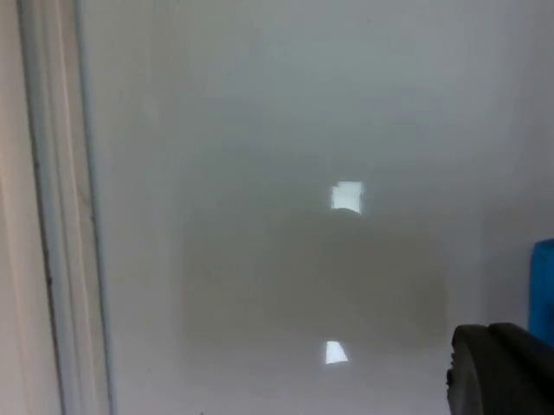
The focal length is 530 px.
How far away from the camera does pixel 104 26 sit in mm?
111

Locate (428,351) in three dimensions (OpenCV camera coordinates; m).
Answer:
(0.040, 0.037, 0.145)

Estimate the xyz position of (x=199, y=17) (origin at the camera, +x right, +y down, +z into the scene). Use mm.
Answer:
(-17, -43, 115)

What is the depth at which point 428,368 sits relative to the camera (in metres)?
0.146

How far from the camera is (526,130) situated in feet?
0.456

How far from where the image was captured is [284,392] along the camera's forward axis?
137 mm

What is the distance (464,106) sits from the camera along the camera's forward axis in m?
0.134

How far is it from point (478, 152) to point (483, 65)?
0.071 feet

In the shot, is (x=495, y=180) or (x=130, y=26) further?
(x=495, y=180)

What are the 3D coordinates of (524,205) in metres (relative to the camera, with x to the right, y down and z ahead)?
(0.066, -0.003, 0.144)

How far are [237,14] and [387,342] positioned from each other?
0.296 feet

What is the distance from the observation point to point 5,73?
108mm

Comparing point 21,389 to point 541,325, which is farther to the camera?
point 541,325

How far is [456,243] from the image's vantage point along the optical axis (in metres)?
0.142

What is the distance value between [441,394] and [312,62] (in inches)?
3.76

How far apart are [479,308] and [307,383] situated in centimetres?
5.1

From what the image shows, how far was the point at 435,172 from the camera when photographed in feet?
0.449

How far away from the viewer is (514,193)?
14.3cm

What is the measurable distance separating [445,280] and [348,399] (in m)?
0.041

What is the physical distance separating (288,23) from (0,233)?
7.6 cm

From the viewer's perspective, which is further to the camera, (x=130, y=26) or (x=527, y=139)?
(x=527, y=139)
